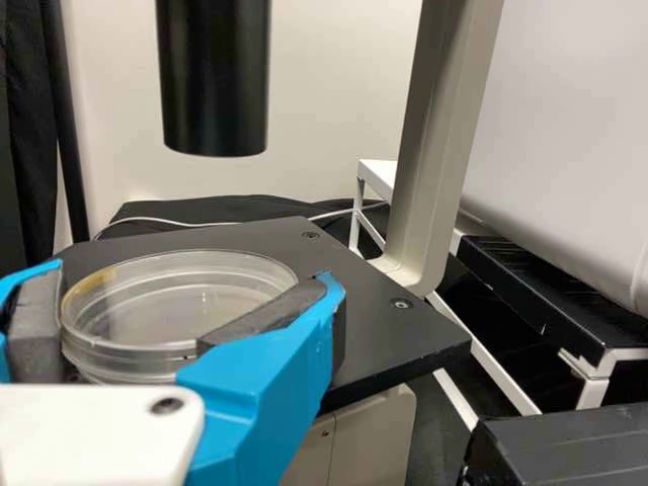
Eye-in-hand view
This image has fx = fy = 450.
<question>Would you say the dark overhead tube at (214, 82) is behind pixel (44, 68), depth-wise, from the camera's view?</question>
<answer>no</answer>
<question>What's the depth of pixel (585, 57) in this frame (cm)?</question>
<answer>Somewhere near 32.3 cm.</answer>
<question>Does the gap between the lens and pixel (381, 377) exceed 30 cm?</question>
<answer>no</answer>
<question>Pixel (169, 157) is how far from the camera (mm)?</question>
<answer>Around 1009 mm.</answer>
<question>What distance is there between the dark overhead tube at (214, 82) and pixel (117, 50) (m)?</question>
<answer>Around 0.870 m, point to point.</answer>
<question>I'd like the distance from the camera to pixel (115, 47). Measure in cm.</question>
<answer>It's about 90.3 cm away.</answer>
